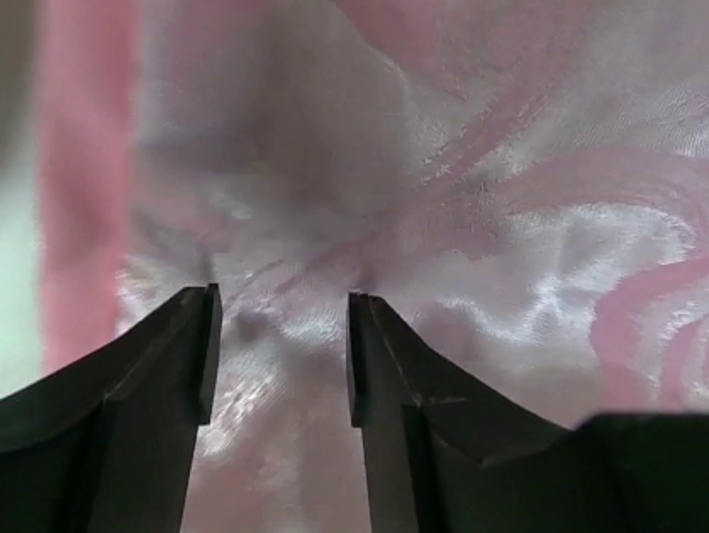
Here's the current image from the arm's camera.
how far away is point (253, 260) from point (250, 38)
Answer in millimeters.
About 52 millimeters apart.

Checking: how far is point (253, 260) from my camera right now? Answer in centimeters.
About 14.8 centimeters from the camera.

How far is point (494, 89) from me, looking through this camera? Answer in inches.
Roughly 4.8 inches from the viewpoint.

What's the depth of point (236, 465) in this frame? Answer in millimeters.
Around 192 millimeters.

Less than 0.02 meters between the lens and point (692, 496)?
nope

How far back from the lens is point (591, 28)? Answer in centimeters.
Maybe 11.5 centimeters.

